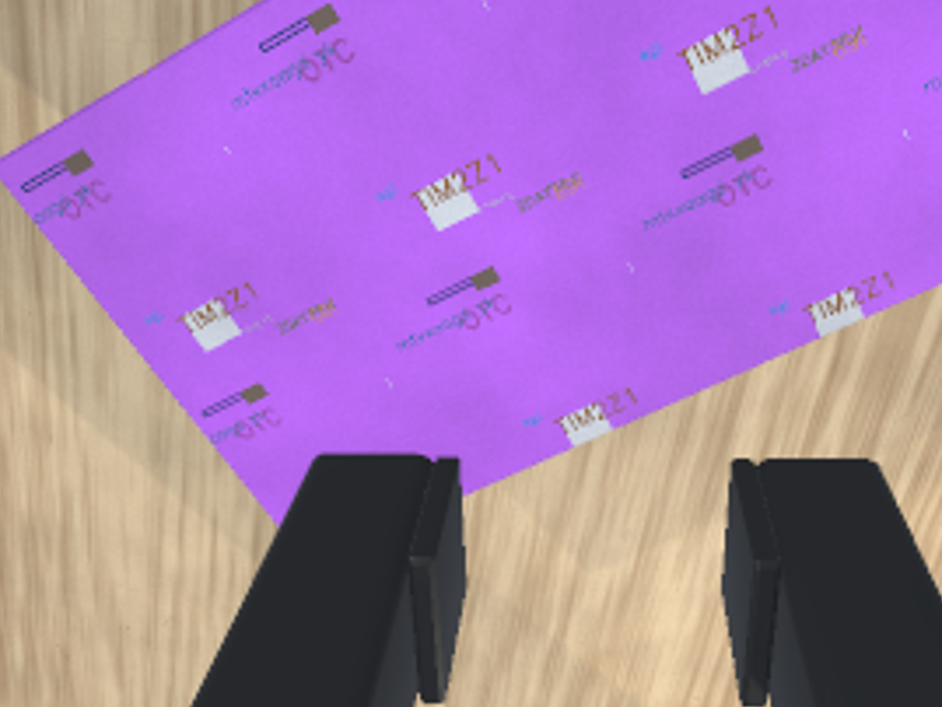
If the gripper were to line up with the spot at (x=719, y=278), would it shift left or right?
right
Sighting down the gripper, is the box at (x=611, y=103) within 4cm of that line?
yes
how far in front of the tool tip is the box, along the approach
~9.8cm
